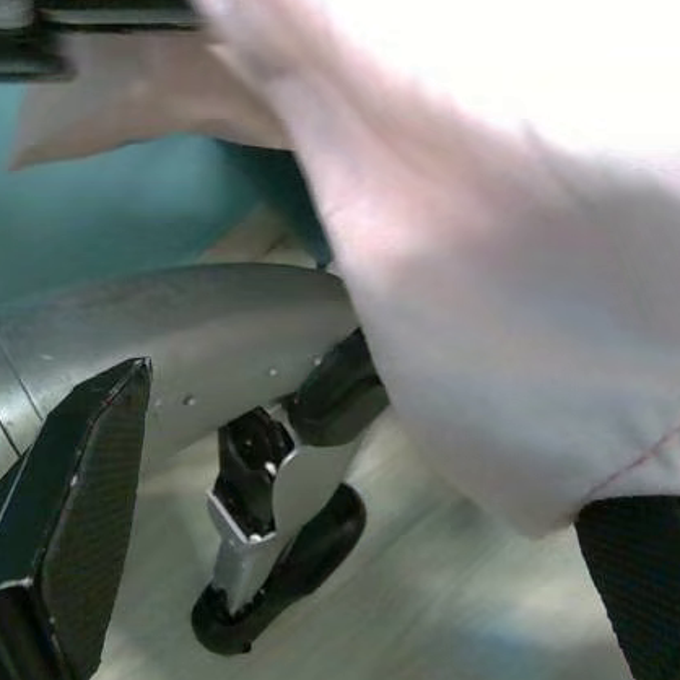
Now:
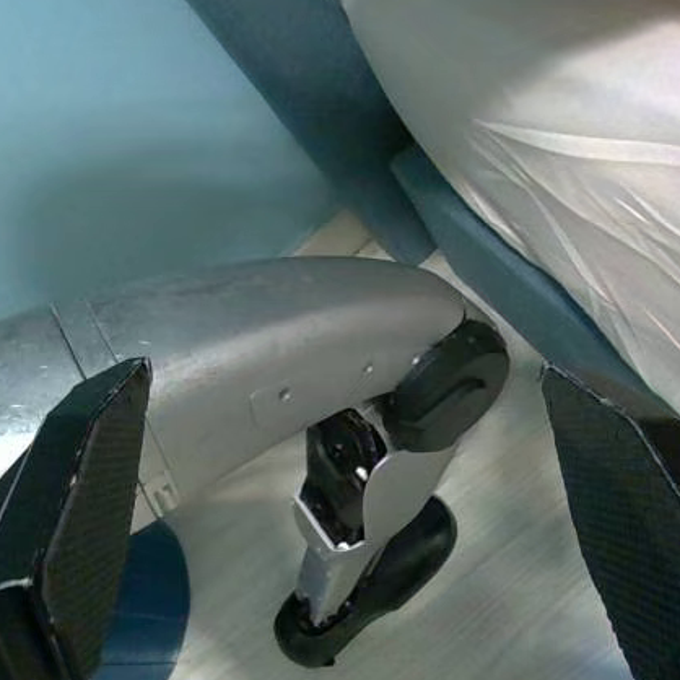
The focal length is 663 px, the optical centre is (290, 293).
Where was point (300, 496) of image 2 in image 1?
[213, 492]
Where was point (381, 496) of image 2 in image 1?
[290, 489]
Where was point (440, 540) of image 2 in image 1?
[350, 526]
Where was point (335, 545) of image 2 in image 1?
[248, 537]
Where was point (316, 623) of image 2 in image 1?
[232, 613]
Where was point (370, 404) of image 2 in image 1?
[276, 403]
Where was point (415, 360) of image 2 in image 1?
[317, 361]
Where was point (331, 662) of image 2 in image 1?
[247, 649]
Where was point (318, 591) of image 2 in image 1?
[233, 582]
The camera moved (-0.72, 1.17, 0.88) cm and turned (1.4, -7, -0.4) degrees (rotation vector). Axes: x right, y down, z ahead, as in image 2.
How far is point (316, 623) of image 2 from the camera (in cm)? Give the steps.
Same point in image 1: (232, 613)
Lens distortion: small
Without the rotation = (232, 613) rotated by (-1.4, 7, 0.4) degrees = (311, 632)
Shift in y = 632 - 623 = 9 px, too small to triangulate
Estimated depth ~ 59.1 cm
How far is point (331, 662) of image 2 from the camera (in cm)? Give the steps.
Same point in image 1: (247, 649)
Lens distortion: small
Without the rotation = (247, 649) rotated by (-1.4, 7, 0.4) degrees = (325, 670)
Shift in y = 670 - 662 = 8 px, too small to triangulate
Estimated depth ~ 62.6 cm
